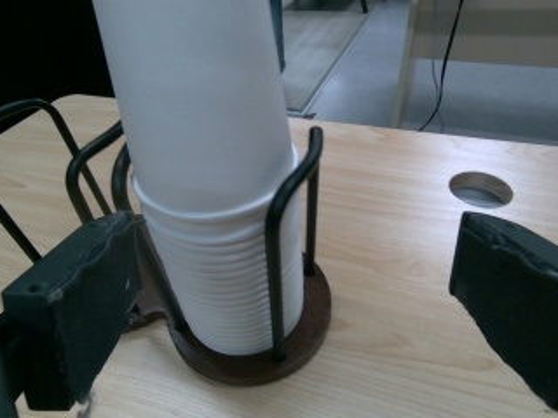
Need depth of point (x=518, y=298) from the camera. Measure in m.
0.074 meters, roughly.
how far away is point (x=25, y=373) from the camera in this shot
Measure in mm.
Estimated at 61 millimeters.
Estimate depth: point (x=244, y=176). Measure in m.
I'd say 0.143 meters.
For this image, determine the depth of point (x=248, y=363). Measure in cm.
Depth: 21.5 centimeters.
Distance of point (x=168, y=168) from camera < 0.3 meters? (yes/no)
yes
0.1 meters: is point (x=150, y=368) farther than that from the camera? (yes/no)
yes
